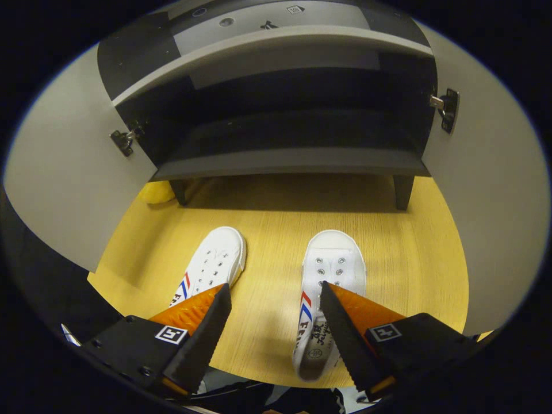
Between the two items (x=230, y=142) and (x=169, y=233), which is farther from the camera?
(x=169, y=233)

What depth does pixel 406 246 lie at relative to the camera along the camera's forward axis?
23.0 centimetres

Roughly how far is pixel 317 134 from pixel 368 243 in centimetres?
20.5

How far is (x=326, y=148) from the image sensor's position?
234 mm

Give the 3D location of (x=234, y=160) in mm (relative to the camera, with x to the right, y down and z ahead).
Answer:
(-60, -78, 255)

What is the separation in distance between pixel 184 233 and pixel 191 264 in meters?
0.116

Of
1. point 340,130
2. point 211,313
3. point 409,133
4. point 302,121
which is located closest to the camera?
point 211,313

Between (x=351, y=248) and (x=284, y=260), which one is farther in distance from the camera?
(x=284, y=260)

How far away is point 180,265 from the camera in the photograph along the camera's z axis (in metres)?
0.282

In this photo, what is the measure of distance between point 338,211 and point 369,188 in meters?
0.091

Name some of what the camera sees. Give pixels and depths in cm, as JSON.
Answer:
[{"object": "wooden floor", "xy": [273, 230], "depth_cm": 30.2}]

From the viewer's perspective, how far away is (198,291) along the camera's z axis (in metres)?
0.206

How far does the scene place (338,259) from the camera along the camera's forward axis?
0.207m

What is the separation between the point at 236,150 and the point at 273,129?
82 millimetres

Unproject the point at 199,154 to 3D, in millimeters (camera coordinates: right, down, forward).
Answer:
(-131, -103, 285)

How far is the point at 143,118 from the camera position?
0.227 metres

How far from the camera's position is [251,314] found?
0.211 metres

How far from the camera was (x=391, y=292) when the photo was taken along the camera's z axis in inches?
7.49
